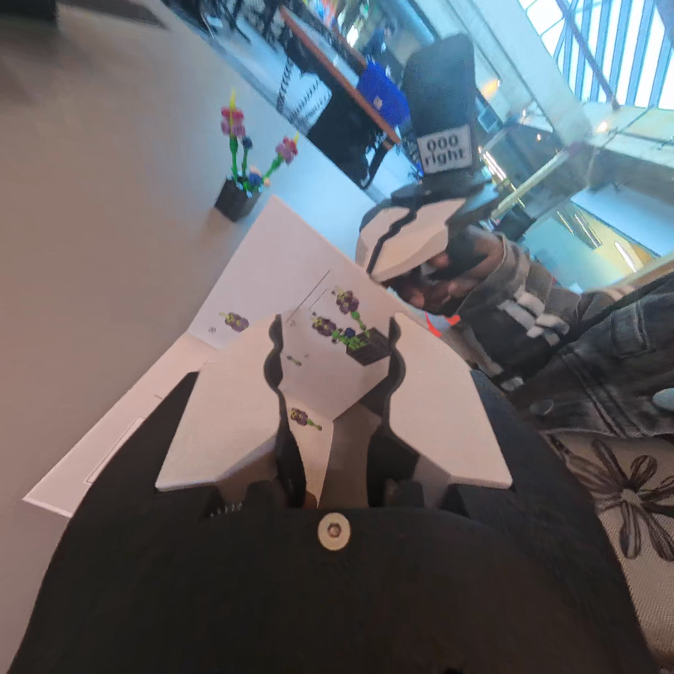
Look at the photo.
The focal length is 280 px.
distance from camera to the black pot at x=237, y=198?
26.4 cm.
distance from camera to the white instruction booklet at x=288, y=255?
15.0 cm.
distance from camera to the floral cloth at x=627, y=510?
18.9 cm.
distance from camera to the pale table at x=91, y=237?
17.5 cm.
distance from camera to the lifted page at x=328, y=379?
19.5 cm.
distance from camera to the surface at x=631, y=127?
432.9 cm.
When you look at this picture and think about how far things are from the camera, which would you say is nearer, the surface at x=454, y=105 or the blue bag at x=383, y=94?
The surface at x=454, y=105.
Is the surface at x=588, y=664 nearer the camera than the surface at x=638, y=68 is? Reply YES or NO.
YES.
